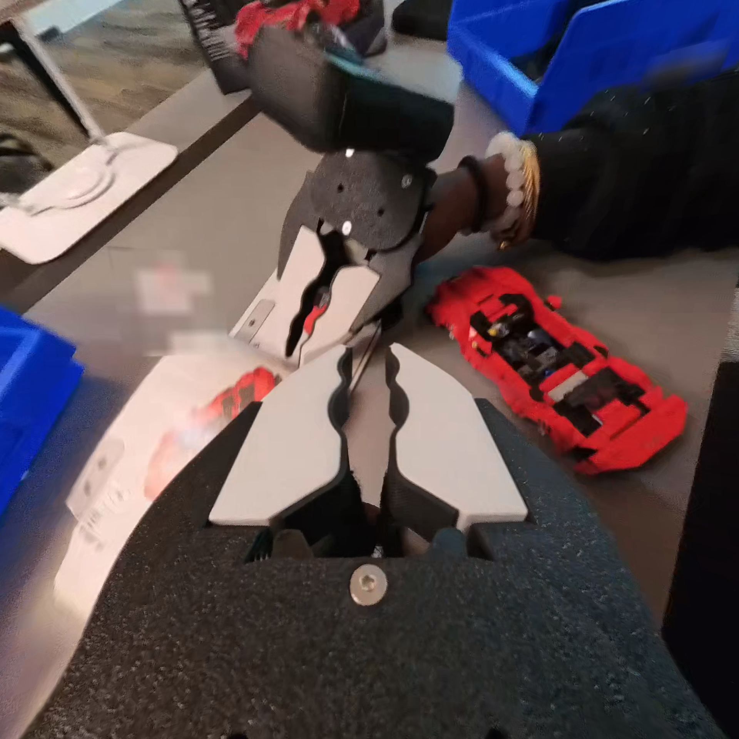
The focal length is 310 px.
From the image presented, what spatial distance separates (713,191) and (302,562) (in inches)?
12.72

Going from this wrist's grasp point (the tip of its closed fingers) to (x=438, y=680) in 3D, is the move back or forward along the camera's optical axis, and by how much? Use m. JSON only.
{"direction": "back", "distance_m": 0.104}

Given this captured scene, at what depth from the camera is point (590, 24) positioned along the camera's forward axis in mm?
232

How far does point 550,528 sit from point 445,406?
39 millimetres

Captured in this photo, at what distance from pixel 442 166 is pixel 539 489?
36.6 centimetres

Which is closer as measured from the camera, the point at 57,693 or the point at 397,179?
the point at 57,693

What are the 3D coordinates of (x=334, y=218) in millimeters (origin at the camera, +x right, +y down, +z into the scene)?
(-21, -93, 191)

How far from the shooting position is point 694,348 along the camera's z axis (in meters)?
0.216

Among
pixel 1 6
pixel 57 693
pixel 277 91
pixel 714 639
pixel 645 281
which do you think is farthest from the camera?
pixel 1 6

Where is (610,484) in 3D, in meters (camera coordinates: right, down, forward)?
(0.146, 0.069, 0.188)

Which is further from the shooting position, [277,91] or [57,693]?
[277,91]

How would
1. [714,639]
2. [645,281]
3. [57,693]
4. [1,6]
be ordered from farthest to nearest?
[1,6]
[645,281]
[714,639]
[57,693]

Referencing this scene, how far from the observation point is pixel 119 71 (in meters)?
2.354

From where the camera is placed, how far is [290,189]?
355mm

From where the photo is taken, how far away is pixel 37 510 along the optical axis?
227mm

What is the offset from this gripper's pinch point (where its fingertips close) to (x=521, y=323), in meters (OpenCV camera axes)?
(0.110, -0.024, 0.080)

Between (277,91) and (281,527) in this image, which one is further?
(277,91)

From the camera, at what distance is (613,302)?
23.9cm

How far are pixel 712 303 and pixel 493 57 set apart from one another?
0.311m

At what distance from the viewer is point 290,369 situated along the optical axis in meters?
0.241

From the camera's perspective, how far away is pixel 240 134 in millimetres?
423

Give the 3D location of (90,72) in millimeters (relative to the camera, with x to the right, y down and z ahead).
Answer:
(-2177, -2318, 2417)

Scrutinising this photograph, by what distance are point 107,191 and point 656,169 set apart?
565mm

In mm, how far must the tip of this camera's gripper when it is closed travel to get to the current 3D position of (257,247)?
241

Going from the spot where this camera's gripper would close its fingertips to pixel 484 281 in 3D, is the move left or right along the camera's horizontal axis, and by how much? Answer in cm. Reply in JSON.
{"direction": "right", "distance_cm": 8.8}

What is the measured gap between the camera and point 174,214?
0.363 metres

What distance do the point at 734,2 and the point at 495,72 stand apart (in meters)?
0.176
